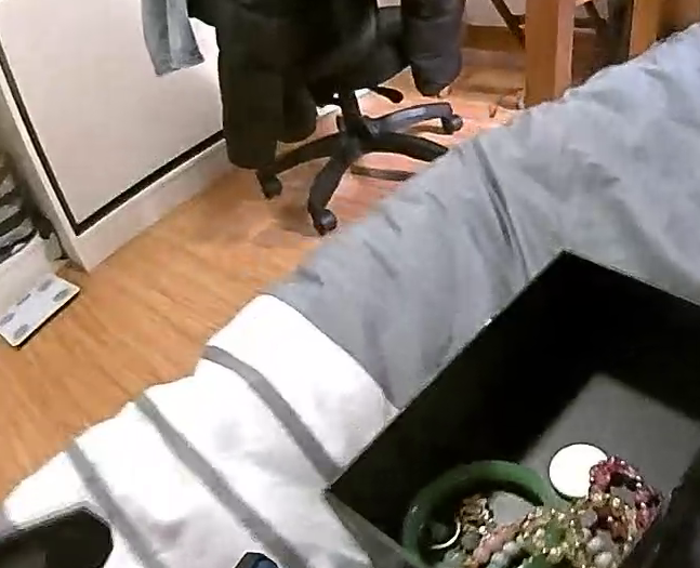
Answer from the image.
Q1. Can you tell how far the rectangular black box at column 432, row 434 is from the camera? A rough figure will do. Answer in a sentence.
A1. Looking through the camera, the rectangular black box at column 432, row 434 is about 30 centimeters away.

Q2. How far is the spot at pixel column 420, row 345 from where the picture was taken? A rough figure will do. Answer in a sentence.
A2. From the viewpoint of this photo, the spot at pixel column 420, row 345 is 36 centimeters away.

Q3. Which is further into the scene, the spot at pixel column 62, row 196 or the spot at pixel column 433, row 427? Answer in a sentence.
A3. Given the spot at pixel column 62, row 196 and the spot at pixel column 433, row 427, the farther one from the lens is the spot at pixel column 62, row 196.

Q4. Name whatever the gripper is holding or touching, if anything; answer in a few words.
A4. nothing visible

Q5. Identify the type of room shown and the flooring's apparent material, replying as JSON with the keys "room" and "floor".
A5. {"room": "bedroom", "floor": "wood"}

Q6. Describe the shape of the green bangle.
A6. round ring

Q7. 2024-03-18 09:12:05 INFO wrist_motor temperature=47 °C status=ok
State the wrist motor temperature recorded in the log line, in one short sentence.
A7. The wrist motor temperature was 47 °C.

